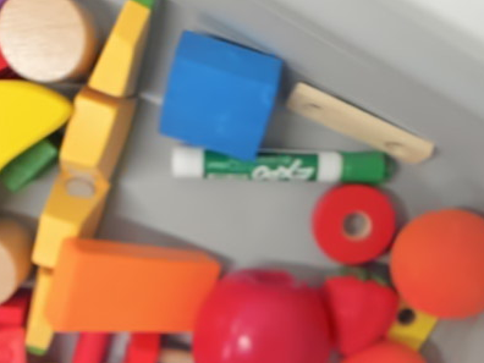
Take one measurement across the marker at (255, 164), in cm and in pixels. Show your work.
Actual size ≈ 12.0 cm
Opposite edges: (172, 162), (393, 168)
Apparent size = √((393 - 172)² + (168 - 162)²) = 221 px
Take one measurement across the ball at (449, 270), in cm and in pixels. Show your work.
Actual size ≈ 5.6 cm
Opposite edges: (449, 209), (449, 318)
Apparent size = 318 - 209 = 109 px
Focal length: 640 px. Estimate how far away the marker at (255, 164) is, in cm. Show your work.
Depth = focal length · actual size / apparent size = 640 · 12.0 / 221 = 34.8 cm
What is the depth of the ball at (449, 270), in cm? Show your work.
Depth = focal length · actual size / apparent size = 640 · 5.6 / 109 = 32.9 cm
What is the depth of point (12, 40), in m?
0.293
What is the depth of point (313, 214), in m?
0.357
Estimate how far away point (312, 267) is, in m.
0.372
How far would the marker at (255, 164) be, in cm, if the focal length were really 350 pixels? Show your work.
Depth = focal length · actual size / apparent size = 350 · 12.0 / 221 = 19.0 cm
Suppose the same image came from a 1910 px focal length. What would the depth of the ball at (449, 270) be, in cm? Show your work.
Depth = focal length · actual size / apparent size = 1910 · 5.6 / 109 = 98.1 cm
